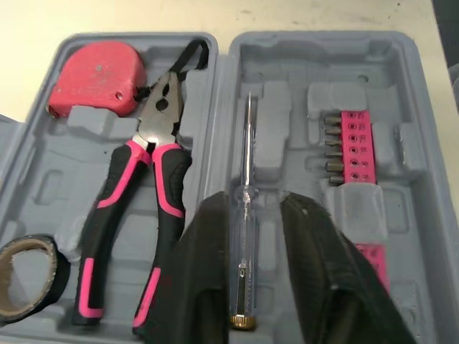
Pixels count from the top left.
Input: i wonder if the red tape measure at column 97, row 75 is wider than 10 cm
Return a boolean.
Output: false
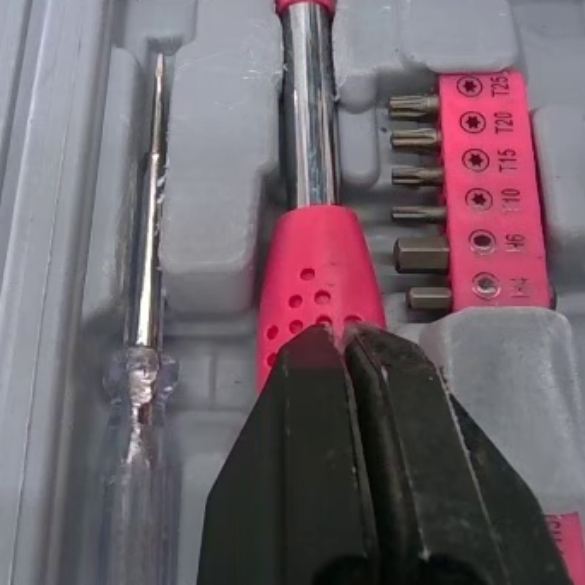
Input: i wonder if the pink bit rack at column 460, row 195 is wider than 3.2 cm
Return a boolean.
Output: false
